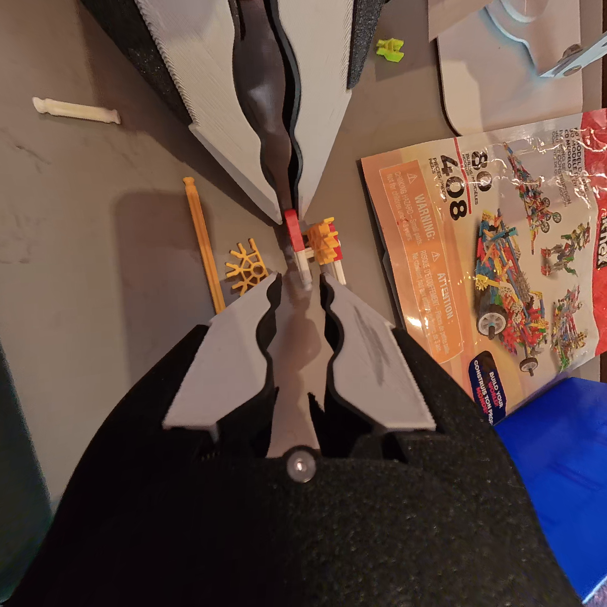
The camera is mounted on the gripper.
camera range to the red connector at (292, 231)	6 inches.
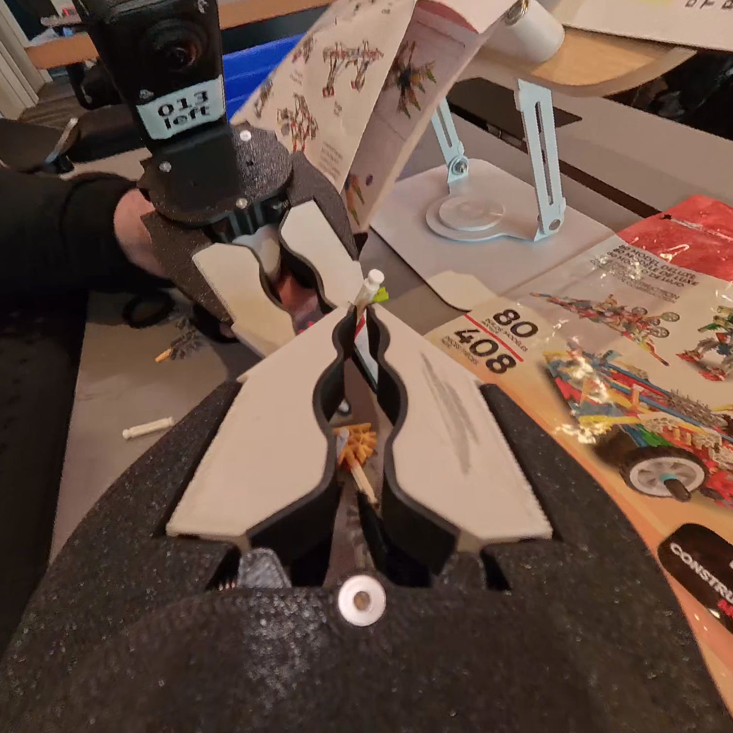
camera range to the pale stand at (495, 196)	15 inches.
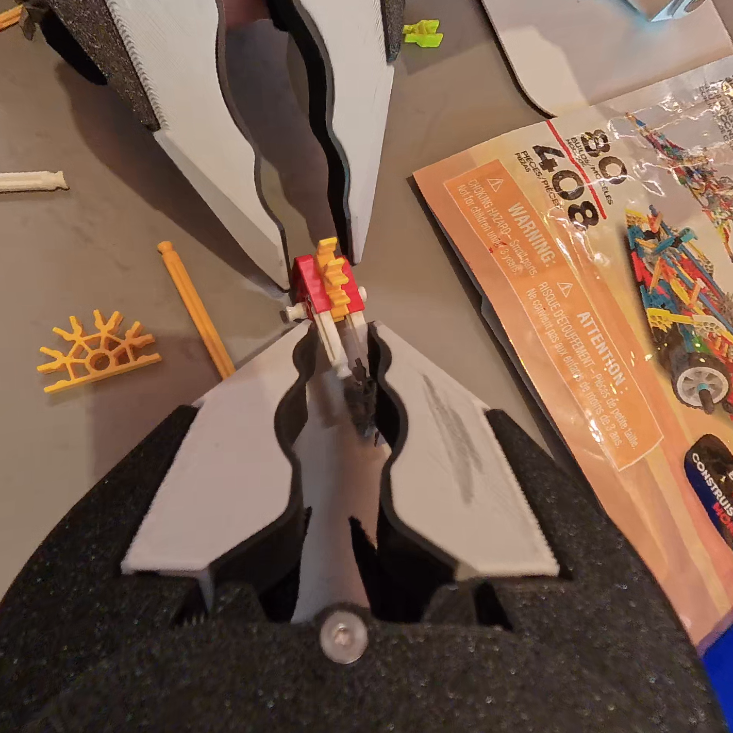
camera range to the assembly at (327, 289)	6 inches.
